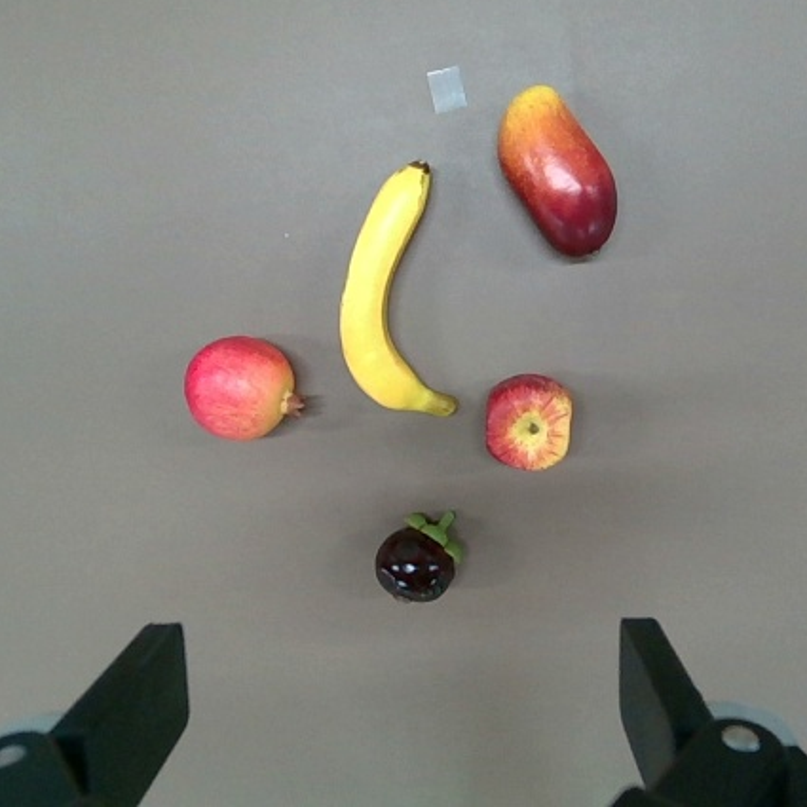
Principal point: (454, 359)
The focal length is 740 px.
[request] Roughly where is the banana relative to the camera, in centimetres? Use x right, y down, z forward for the axes and give x, y, z.
[reply] (-5.8, 0.0, 53.9)
[request] Estimate the offset from the camera to the small red apple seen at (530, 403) in centimetres, expressed along x right, y down, z forward.
[reply] (5.3, 3.0, 51.1)
